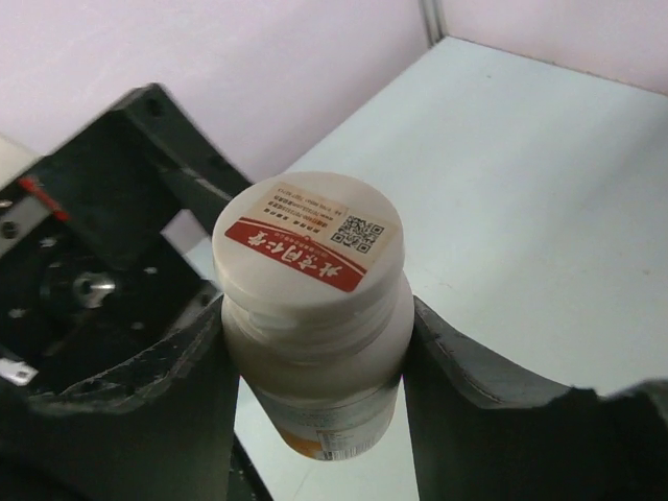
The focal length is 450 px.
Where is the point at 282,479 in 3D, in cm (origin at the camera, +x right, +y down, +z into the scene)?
(-5.7, 25.0, 48.6)

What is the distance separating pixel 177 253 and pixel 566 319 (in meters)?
0.426

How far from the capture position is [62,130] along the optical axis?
591 millimetres

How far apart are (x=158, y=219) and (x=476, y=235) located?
46.9cm

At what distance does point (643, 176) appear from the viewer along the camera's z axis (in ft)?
1.782

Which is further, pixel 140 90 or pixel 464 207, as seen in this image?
pixel 464 207

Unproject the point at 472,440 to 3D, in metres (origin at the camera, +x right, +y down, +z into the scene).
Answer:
(0.023, 0.032, 0.076)

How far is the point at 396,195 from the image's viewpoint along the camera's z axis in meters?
0.665

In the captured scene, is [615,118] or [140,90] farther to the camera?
[615,118]

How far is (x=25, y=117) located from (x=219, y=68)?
10.65 inches

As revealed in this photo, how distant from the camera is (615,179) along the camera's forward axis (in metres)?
0.555

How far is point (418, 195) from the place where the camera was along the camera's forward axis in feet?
2.132

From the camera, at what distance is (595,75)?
663 millimetres

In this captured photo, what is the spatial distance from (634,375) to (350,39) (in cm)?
65.7

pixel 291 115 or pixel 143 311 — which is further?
pixel 291 115

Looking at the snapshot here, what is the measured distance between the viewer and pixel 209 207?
182mm

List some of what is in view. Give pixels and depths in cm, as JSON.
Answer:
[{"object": "worktop", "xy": [567, 167], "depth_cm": 58.9}, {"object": "white pill bottle", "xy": [311, 261], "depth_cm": 8.5}]

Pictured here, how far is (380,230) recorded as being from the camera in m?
0.090
